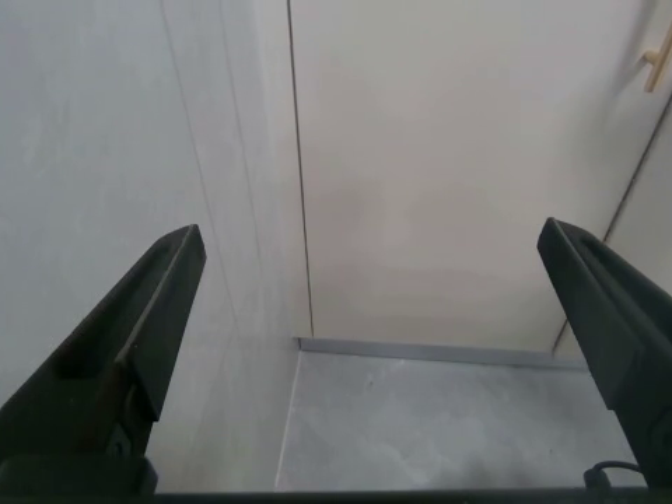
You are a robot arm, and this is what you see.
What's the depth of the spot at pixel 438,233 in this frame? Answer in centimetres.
about 60.4 cm
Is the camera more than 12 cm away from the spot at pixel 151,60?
yes
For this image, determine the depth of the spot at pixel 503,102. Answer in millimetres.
about 483 mm
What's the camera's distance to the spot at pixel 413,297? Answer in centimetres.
about 68.8 cm
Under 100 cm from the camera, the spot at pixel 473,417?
yes
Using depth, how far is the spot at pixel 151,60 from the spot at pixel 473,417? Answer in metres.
about 0.749 m
